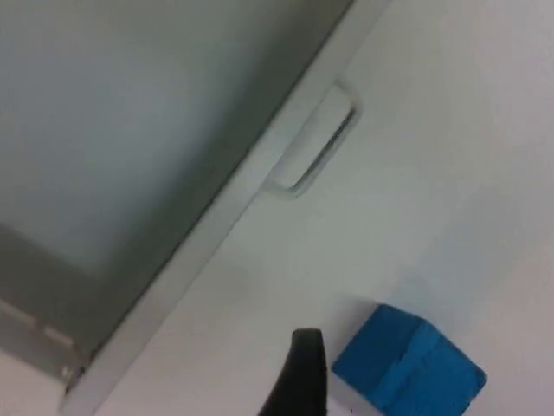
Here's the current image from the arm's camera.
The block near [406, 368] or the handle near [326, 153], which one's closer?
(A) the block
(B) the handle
A
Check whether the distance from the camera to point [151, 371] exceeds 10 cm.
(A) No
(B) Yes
B
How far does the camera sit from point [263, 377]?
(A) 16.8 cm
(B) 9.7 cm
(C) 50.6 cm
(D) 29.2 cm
D
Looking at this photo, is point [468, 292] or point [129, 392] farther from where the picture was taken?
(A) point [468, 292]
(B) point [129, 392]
A
